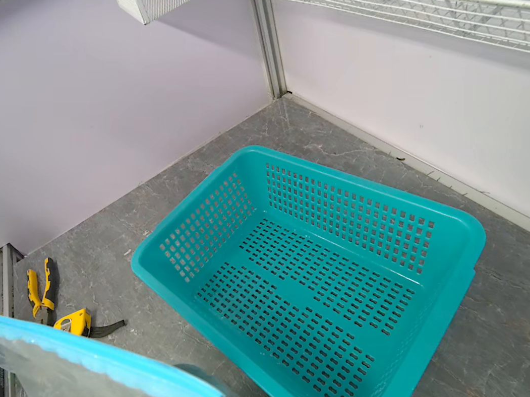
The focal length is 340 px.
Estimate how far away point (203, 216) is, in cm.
52.2
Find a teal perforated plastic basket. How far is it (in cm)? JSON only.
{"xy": [313, 265], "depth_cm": 49.3}
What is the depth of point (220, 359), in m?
0.448
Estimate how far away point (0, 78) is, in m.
0.592
